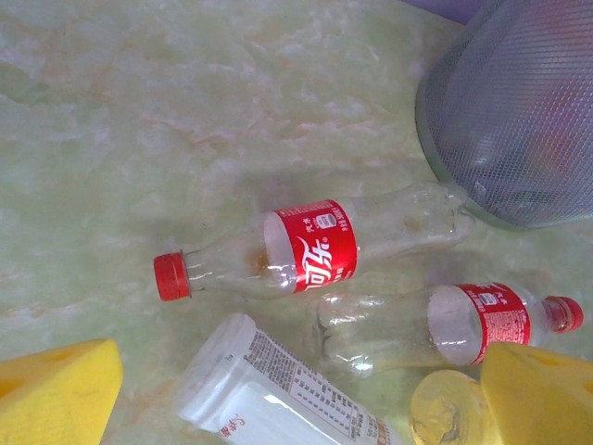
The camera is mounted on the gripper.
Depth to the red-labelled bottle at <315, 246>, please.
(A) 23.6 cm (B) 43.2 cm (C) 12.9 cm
A
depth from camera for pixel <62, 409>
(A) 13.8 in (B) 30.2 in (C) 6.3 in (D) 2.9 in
D
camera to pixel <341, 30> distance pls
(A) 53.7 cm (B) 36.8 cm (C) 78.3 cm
B
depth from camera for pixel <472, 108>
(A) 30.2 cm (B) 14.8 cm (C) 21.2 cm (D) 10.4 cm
A
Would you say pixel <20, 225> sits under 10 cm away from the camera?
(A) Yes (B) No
B
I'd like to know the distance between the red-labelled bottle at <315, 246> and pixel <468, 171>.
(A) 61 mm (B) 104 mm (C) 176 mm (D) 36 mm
C
